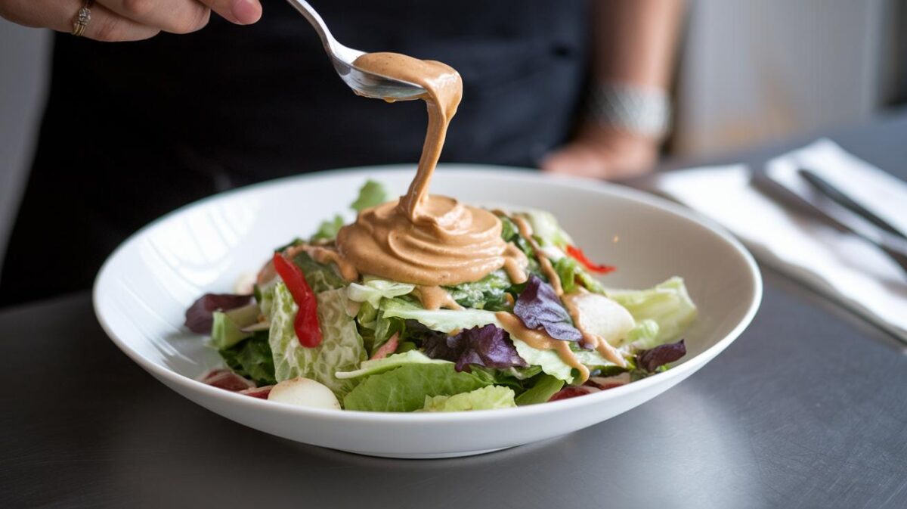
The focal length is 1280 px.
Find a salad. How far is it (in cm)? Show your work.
Position in the image: (440, 330)
Opposite edges: (193, 330), (694, 315)
Apparent size = √((694 - 193)² + (330 - 315)²) = 501 px
Actual size ≈ 18.8 cm
Distance from the camera = focal length × actual size / apparent size = 1280 × 18.8 / 501 = 48.0 cm
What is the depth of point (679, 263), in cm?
56.4
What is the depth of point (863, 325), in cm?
55.8
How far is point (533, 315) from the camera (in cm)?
47.1
